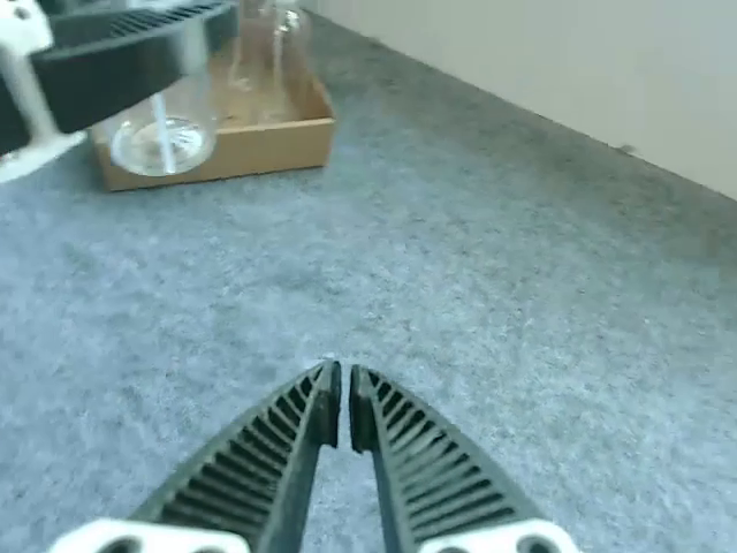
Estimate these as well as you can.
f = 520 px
Q: How far off is the point at column 82, row 437 from whoever took this picture? Reply in plain English.
A: The depth of the point at column 82, row 437 is 24.3 cm.
Q: For my depth test, please say which of the point at column 238, row 251 and the point at column 590, row 176 is the farther object. Reply in plain English.
A: Between the point at column 238, row 251 and the point at column 590, row 176, the greater distance from the camera belongs to the point at column 590, row 176.
Q: From the point at column 590, row 176, how far is the point at column 9, row 407? Reply in plain English.
A: A string stretched from the point at column 590, row 176 to the point at column 9, row 407 would measure 43.0 cm.
Q: Seen from the camera, which is farther off, the point at column 407, row 309 or the point at column 9, row 407? Reply in plain English.
A: As for the point at column 407, row 309 and the point at column 9, row 407, the farther away is the point at column 407, row 309.
Q: Distance of the point at column 222, row 322 from camera < 60 cm? (yes/no)
A: Yes.
Q: Measure the point at column 222, row 322 to the point at column 238, row 251, straight line. Reply in plain English.
A: Measured point to point, the point at column 222, row 322 and the point at column 238, row 251 are 5.3 cm apart.
Q: Please tell me the depth of the point at column 386, row 353 as seen from the camera. Reply in plain English.
A: The depth of the point at column 386, row 353 is 30.0 cm.
